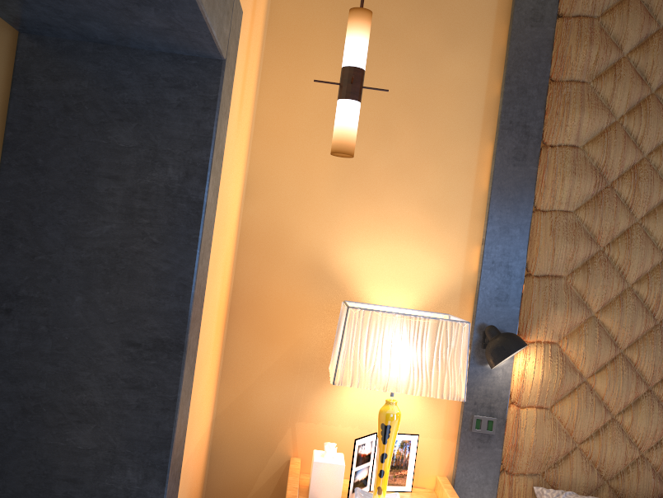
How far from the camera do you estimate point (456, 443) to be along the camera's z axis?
3.29 meters

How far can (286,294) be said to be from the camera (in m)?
3.30

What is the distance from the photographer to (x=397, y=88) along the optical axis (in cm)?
333

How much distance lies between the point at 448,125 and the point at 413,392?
127 cm

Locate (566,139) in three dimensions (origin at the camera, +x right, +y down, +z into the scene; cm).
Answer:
(104, -49, 325)

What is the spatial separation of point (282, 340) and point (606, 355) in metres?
1.44

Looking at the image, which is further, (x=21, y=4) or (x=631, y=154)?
(x=631, y=154)

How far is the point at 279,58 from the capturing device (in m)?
3.32

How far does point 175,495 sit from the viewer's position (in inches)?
86.7

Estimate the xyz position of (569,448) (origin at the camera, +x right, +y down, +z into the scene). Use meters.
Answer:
(1.05, 0.88, 3.24)

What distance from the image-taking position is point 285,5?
3322 millimetres

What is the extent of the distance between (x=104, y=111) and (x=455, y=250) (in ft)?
5.87

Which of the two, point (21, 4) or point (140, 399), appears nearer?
point (21, 4)

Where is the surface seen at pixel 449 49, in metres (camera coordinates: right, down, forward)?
(0.54, -0.91, 3.33)

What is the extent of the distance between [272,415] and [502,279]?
120cm

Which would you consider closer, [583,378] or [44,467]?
[44,467]

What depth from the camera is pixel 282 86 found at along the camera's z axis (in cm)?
331

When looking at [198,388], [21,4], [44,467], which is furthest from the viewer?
[198,388]

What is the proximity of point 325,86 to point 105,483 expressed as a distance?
1989 mm

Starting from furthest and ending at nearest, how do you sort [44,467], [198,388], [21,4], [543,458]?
[543,458] → [198,388] → [44,467] → [21,4]

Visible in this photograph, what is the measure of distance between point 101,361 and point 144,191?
49 cm

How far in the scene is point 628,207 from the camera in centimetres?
327

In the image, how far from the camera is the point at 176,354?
80.5 inches
